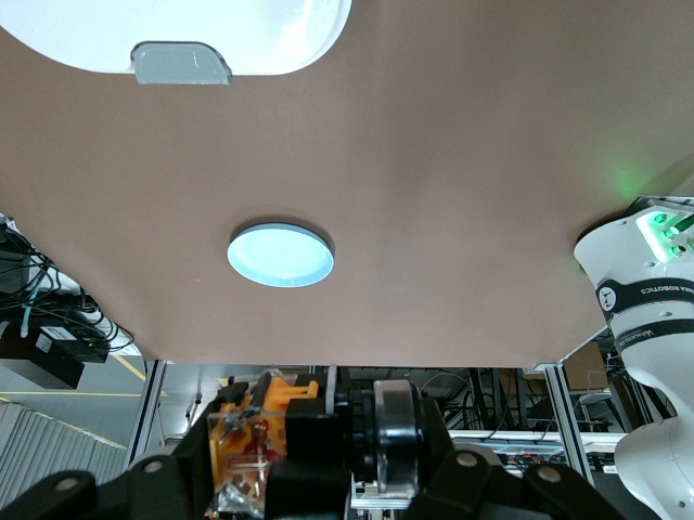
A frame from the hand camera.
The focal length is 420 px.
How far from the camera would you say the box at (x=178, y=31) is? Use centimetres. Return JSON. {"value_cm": 28.0}
